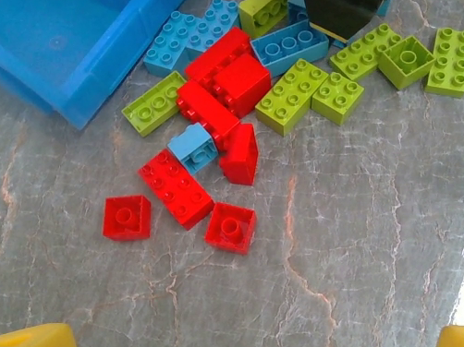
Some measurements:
Operator: If this photo were flipped left to right, which half would the red square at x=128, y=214 appear in, right or left? Format: JSON
Robot: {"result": "right"}
Operator: To set a cup down as far from the red square as possible, which side of the image should it go on, right or left? Format: JSON
Robot: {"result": "right"}
